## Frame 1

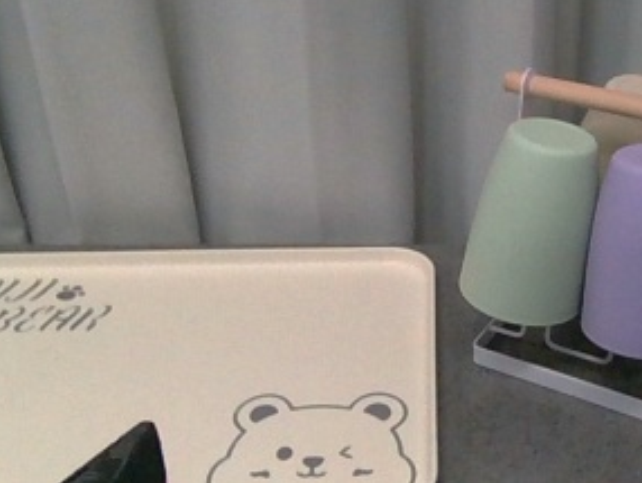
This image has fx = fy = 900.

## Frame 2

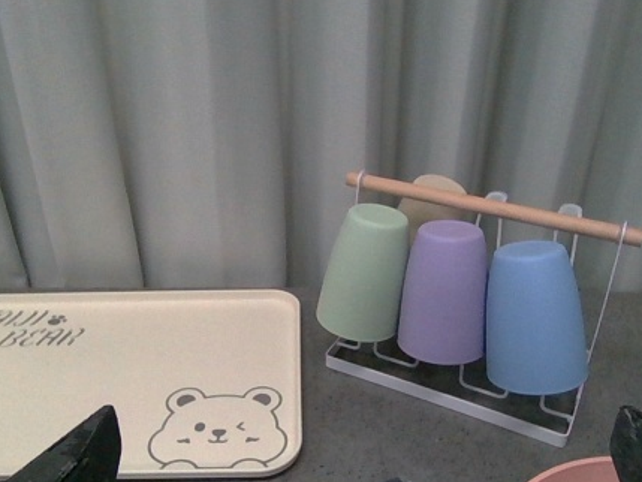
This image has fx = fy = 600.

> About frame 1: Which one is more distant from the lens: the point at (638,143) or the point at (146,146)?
The point at (146,146)
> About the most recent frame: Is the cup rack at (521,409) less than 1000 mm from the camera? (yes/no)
Yes
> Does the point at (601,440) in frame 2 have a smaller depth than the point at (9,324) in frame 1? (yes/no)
Yes
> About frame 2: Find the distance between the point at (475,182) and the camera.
711 mm
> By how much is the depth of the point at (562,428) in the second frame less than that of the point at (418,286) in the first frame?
172 mm
